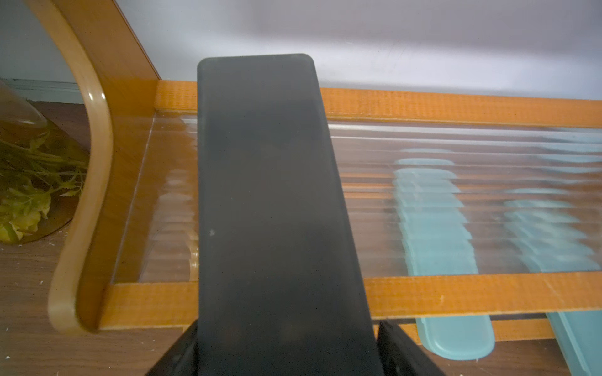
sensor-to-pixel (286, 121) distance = 11 cm
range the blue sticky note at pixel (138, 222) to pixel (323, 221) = blue sticky note not found
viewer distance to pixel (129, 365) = 22 cm
